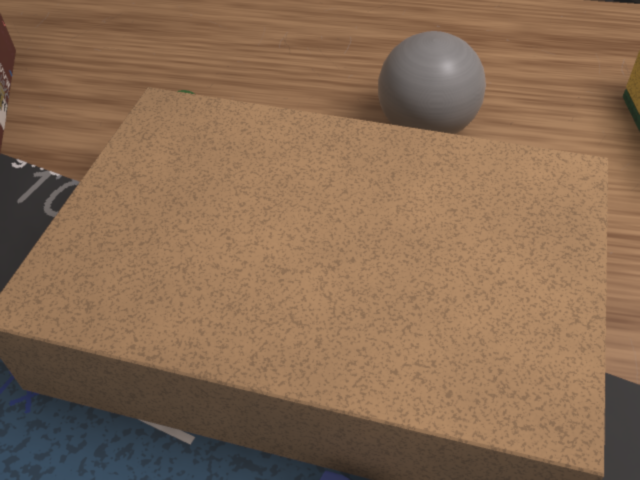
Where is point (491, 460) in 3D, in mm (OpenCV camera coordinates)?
(55, 70, 222)

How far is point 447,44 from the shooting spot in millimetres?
348

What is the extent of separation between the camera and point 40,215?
1.166 feet

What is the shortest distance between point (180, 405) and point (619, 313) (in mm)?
192

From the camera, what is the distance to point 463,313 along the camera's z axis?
0.819ft

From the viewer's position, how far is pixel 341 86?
0.42m

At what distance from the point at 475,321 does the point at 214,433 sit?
0.11 m

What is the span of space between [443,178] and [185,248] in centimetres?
11.2

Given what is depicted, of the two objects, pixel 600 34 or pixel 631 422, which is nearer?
pixel 631 422

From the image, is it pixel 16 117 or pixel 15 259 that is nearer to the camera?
pixel 15 259

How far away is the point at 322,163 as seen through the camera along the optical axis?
0.30 metres

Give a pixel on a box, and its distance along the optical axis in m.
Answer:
[328, 292], 0.257 m

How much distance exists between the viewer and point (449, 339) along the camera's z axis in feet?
0.80

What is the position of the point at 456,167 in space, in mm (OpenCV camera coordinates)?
(59, -31, 299)

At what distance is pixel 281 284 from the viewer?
0.855 feet

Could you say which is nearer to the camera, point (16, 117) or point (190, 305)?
point (190, 305)

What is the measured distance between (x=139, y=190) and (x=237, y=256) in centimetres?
5.8

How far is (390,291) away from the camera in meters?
0.26
